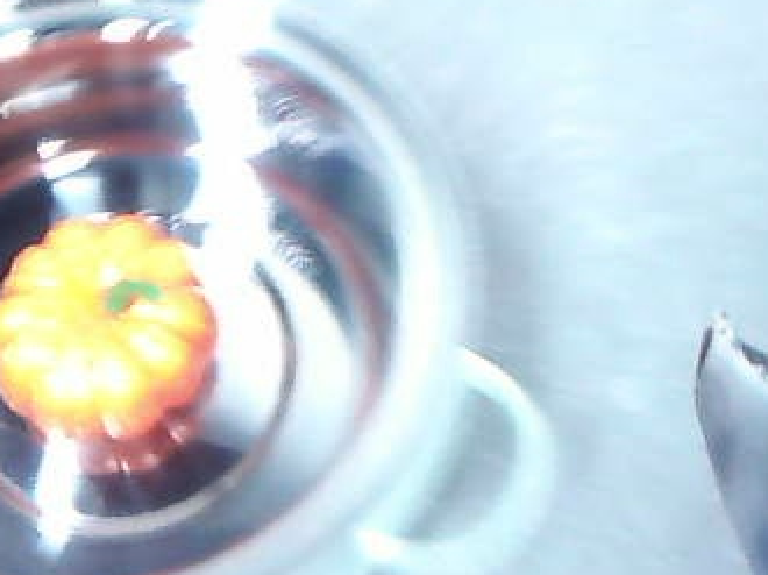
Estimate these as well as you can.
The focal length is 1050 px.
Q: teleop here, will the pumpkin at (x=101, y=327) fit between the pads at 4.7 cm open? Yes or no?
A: no
